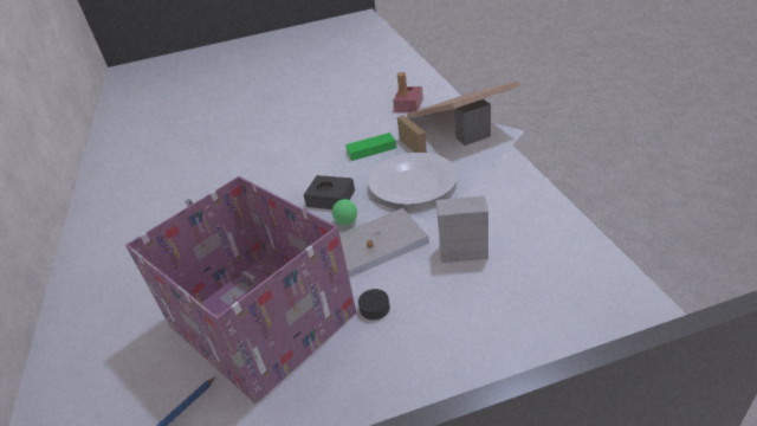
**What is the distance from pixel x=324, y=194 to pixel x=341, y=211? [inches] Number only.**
2.8

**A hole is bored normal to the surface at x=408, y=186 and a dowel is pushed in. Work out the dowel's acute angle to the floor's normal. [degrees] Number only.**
0

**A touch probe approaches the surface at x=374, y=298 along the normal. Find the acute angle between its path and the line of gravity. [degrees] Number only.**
0

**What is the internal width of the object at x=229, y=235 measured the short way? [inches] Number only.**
6.9

